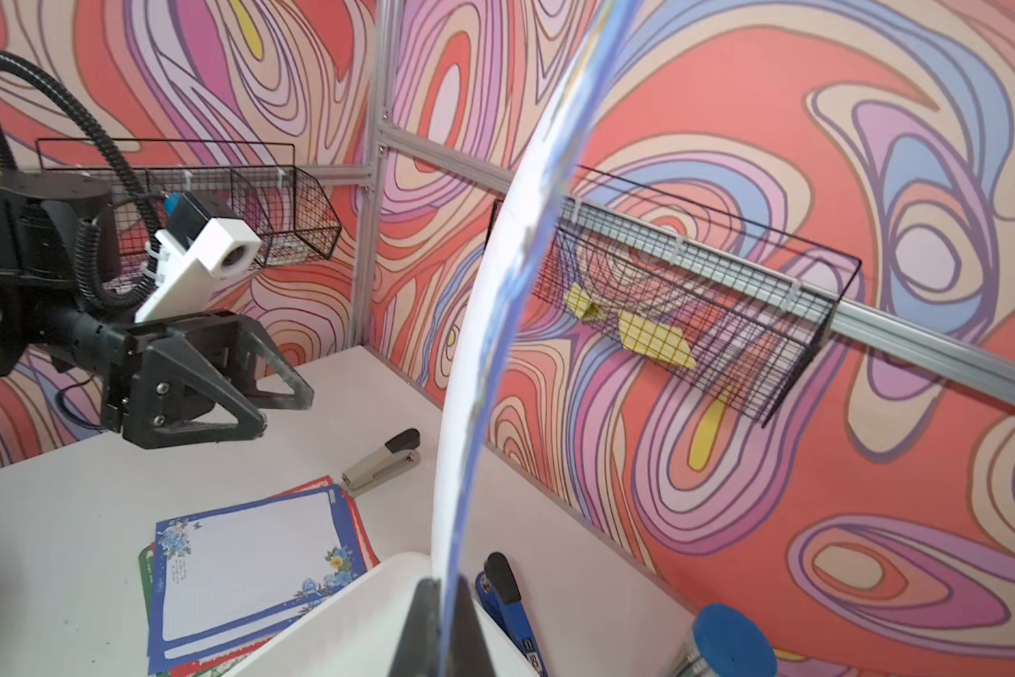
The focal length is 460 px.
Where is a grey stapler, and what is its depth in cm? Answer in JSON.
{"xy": [393, 457], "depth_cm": 78.1}
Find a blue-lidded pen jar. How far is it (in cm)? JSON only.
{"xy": [725, 665], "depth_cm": 41.0}
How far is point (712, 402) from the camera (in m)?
0.65
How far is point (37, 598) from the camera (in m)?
0.53
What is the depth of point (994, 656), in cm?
50.2
